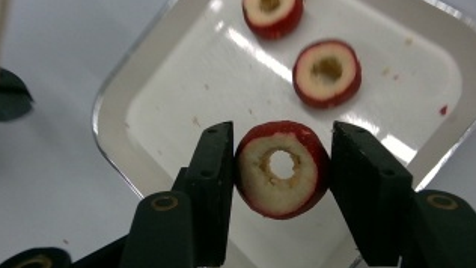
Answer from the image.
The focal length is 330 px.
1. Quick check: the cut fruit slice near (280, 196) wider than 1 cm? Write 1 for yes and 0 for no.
1
